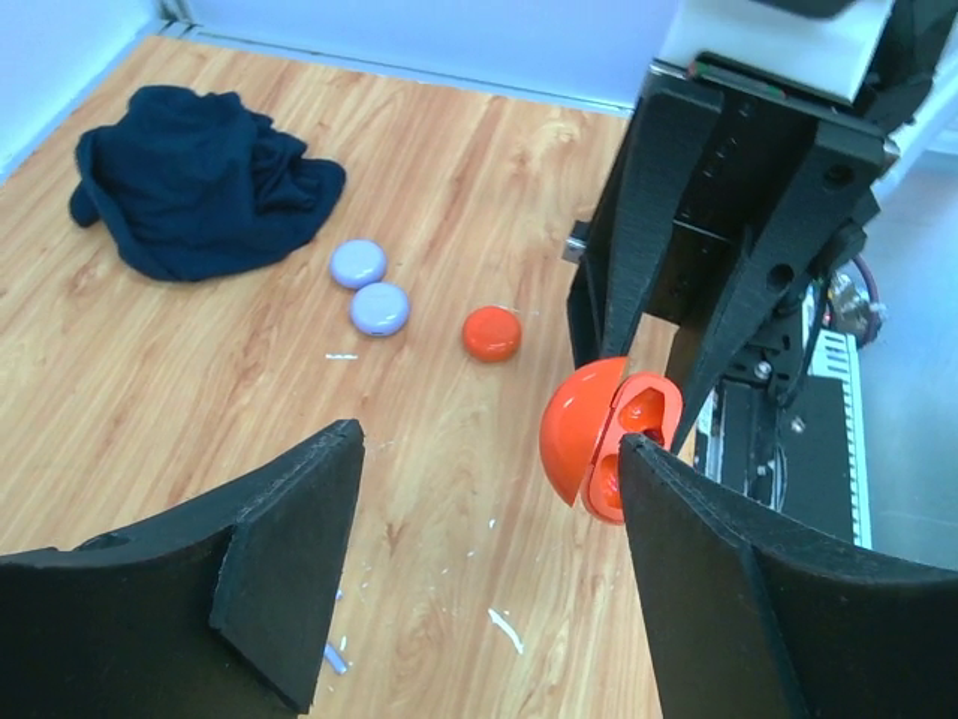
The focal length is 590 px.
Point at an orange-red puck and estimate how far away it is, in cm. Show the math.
Position in the image: (490, 330)
Edge pixels: (463, 334), (521, 334)
Size in the image = 521 - 463 = 58 px
True size ≈ 4.8 cm
Depth = focal length * true size / size in the image = 590 * 4.8 / 58 = 48.8 cm
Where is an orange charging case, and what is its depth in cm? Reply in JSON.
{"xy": [596, 408], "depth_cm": 16.6}
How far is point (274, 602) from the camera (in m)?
0.09
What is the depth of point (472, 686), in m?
0.37
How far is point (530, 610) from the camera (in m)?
0.39
